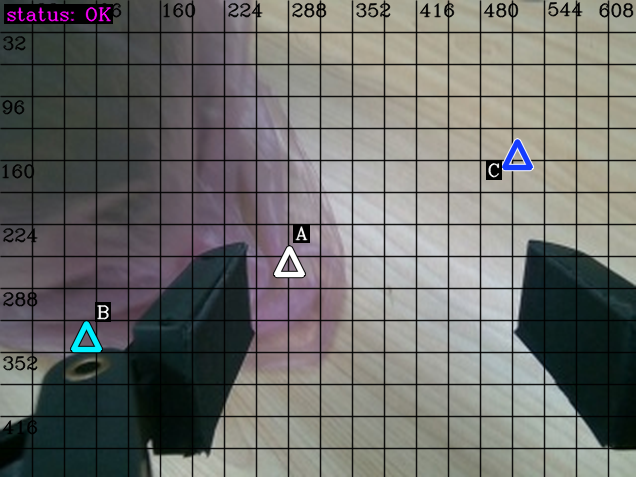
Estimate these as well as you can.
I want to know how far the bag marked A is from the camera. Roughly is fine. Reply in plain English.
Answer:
The bag marked A is at a depth of 24 cm.
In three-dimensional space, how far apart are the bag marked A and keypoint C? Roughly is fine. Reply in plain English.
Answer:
A straight line from the bag marked A to keypoint C would be 15 cm long.
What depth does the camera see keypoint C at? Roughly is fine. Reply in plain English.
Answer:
Keypoint C appears at a camera distance of 26 cm.
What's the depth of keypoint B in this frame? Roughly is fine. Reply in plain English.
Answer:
In this image, the depth of keypoint B is roughly 23 cm.
